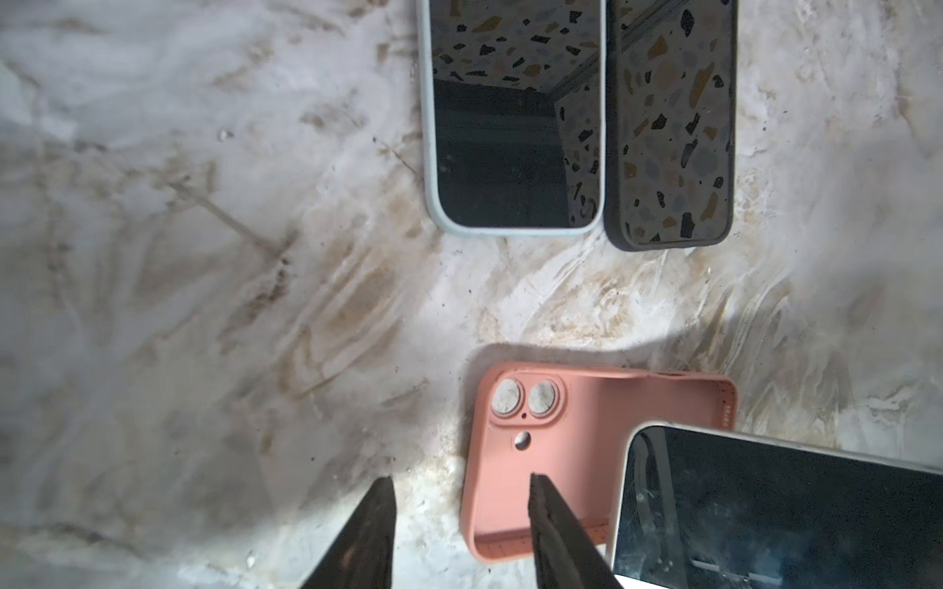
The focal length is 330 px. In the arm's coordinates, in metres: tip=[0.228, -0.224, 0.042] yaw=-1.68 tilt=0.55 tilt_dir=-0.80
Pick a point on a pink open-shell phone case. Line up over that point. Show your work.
Pink open-shell phone case: pixel (607, 399)
Spot straight below the gripper: (427, 446)
Offset right in the picture ≈ 0.086 m
Offset up in the picture ≈ 0.007 m
Picture right, in the arm's axes = (cos(yaw), sin(yaw)) = (cos(-1.68), sin(-1.68)) = (-0.109, -0.994)
Picture up, in the arm's axes = (-sin(yaw), cos(yaw)) = (0.994, -0.109)
Move = offset right × picture right + offset up × picture up = 0.086 × (-0.109, -0.994) + 0.007 × (0.994, -0.109) = (-0.002, -0.086) m
Goal = tip + move = (0.228, -0.224) + (-0.002, -0.086) = (0.226, -0.310) m
Length of the move = √((-0.002)² + (-0.086)²) = 0.086 m
Lined up before the move (within 0.02 m)? 0.086 ≥ 0.02, so no
